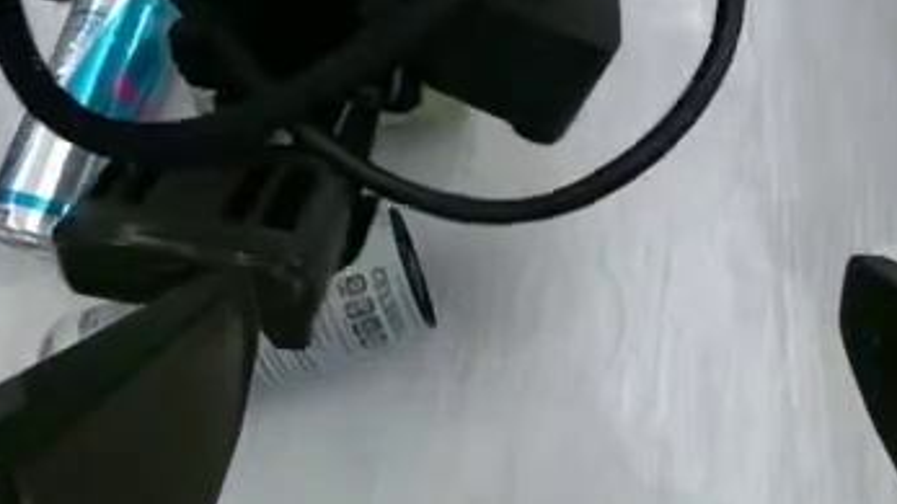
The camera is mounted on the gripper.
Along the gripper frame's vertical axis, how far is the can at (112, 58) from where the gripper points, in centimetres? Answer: Down: 3.2 centimetres
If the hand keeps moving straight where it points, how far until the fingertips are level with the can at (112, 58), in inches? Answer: Roughly 11.7 inches
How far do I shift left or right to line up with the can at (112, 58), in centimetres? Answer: Left: 18.1 centimetres
